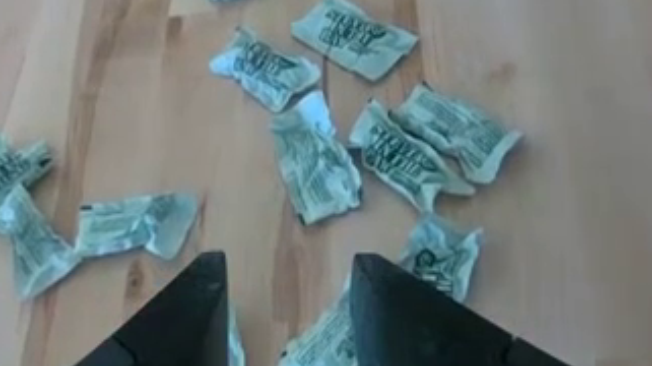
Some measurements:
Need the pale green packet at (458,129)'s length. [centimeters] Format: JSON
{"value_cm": 4.7}

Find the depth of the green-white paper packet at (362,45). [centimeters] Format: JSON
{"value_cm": 30.8}

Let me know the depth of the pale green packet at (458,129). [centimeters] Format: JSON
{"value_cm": 26.8}

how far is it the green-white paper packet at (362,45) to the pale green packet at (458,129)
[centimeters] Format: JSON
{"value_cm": 6.5}

